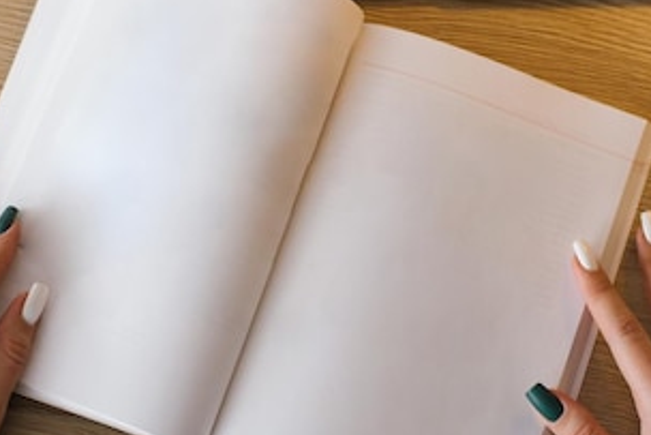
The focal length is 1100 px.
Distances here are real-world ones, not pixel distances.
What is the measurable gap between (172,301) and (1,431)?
0.43ft

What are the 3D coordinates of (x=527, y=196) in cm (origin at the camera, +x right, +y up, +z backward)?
(12, 1, -68)

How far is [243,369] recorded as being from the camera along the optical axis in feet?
2.08

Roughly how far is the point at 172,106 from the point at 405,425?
232 mm

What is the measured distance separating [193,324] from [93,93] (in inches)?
6.0

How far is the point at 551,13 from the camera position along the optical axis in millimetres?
738

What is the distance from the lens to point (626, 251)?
2.27ft

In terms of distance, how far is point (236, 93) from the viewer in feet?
2.13

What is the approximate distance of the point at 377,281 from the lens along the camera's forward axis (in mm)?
649

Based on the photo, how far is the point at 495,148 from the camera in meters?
0.68

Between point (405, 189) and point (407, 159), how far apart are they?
0.02 m

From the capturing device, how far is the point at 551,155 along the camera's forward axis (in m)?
0.69

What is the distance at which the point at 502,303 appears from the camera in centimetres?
66

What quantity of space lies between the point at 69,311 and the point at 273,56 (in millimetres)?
191

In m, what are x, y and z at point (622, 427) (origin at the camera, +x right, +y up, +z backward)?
(0.18, -0.13, -0.66)

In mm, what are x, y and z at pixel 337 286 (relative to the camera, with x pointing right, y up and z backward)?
(7, -41, -647)

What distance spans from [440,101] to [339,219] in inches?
3.8

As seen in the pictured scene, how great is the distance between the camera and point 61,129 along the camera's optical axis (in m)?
0.66
